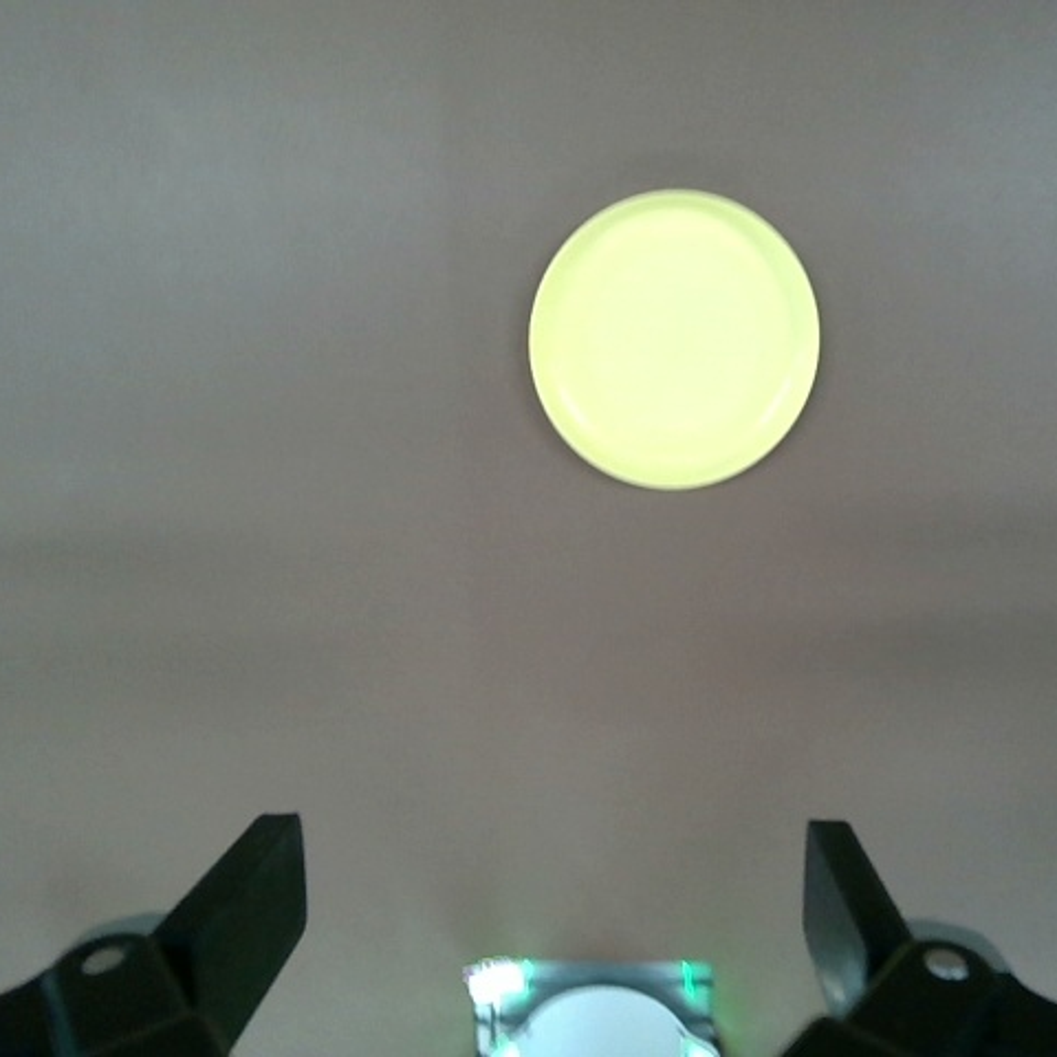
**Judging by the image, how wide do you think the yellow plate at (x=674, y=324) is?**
7.2 inches

